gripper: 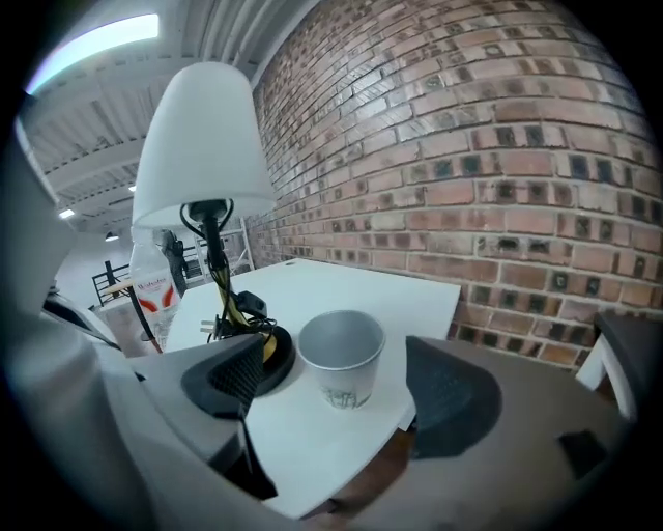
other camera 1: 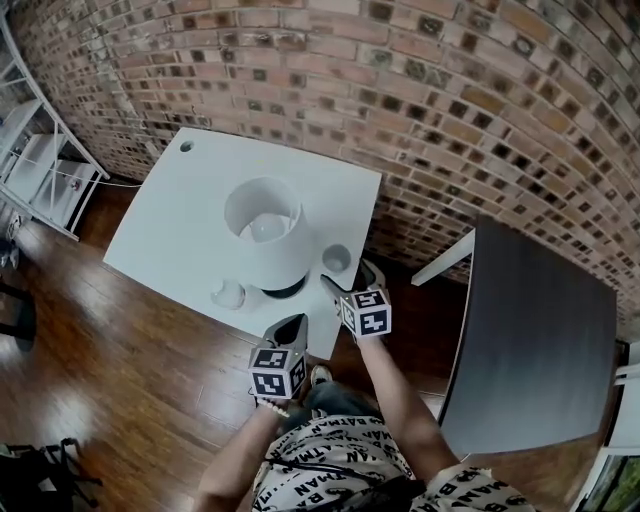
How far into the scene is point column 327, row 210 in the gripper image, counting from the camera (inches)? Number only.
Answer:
24.6
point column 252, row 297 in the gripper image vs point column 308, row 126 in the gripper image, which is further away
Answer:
point column 308, row 126 in the gripper image
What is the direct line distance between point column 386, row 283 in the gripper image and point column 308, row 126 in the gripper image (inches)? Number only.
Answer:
29.3
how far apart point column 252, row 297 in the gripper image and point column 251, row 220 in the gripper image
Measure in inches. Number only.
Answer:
64.6
